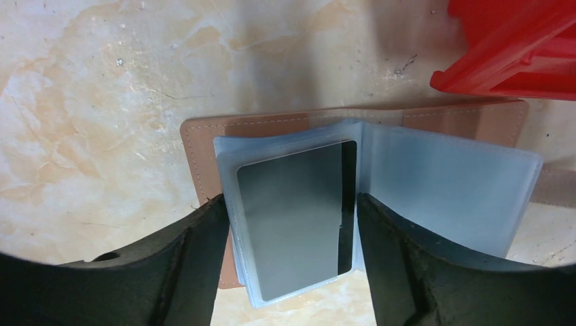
Q1. Is the hand placed to the right of the red bin @ column 517, row 64? Write 1 for yes and 0 for no.
A1. 0

Q2. Is the card holder @ column 454, row 183 positioned on the left of my jaws? Write 1 for yes and 0 for no.
A2. 0

